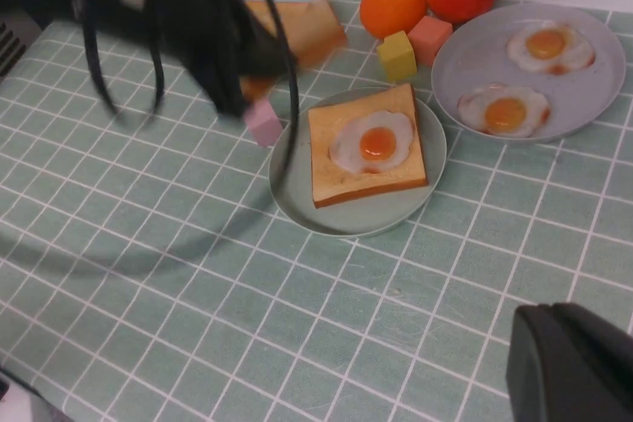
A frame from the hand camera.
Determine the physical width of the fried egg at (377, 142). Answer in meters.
Looks like 0.083 meters.
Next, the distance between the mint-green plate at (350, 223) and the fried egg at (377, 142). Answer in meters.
roughly 0.088 meters
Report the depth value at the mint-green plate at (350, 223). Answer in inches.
Roughly 22.0 inches.
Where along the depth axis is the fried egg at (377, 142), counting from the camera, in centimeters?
About 56.1 centimeters from the camera.
